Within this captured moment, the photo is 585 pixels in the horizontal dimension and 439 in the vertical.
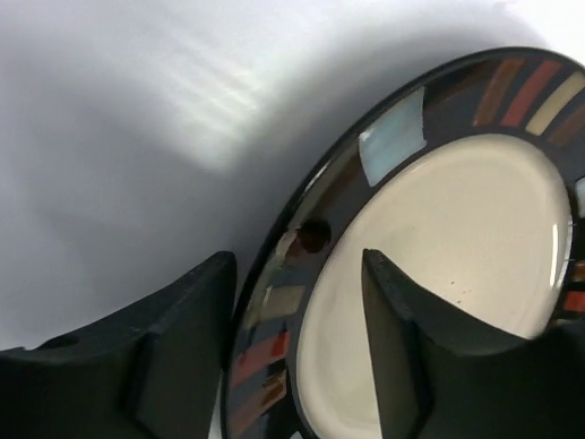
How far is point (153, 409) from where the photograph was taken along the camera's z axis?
0.075 m

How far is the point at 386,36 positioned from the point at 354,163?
0.047m

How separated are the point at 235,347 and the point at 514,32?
157 millimetres

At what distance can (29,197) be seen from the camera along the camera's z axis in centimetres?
11.7

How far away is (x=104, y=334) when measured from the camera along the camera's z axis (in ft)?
0.261

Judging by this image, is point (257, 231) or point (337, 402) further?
point (337, 402)

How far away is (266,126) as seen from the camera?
13.8 cm

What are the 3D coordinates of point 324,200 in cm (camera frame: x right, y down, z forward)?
(1.0, -0.6, 13.5)

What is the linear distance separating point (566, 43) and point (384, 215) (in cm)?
11.7

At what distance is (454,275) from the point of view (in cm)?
18.5

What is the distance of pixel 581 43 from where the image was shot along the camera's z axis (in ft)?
0.612

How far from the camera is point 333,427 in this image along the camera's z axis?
0.181 meters

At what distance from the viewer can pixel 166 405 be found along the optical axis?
83 millimetres

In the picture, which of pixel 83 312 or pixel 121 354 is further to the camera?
pixel 83 312

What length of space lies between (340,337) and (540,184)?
0.367 feet

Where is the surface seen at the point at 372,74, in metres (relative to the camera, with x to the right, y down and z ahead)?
(0.027, -0.049, 0.147)

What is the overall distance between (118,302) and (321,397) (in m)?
0.085

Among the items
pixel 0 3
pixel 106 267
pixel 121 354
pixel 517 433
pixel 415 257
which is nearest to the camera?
pixel 517 433

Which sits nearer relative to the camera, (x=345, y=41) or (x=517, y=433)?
(x=517, y=433)

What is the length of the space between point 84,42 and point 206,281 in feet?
0.219

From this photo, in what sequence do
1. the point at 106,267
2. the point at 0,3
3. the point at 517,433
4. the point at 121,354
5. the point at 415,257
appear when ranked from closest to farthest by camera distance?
the point at 517,433 → the point at 121,354 → the point at 0,3 → the point at 106,267 → the point at 415,257

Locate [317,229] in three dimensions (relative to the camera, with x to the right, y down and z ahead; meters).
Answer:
(0.008, 0.003, 0.139)

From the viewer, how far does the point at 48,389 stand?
0.166ft
